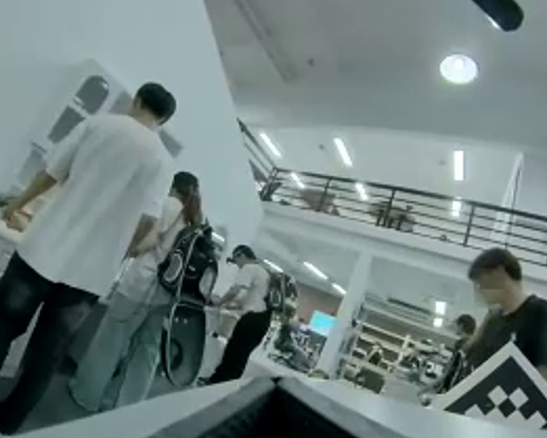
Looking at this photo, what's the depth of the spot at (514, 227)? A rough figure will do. 439 centimetres
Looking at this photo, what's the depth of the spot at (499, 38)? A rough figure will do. 392 centimetres
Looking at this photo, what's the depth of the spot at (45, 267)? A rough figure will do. 106 centimetres
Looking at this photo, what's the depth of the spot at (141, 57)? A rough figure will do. 212 centimetres
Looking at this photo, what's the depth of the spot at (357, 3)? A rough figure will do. 465 centimetres
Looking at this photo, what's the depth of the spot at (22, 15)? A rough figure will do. 139 centimetres
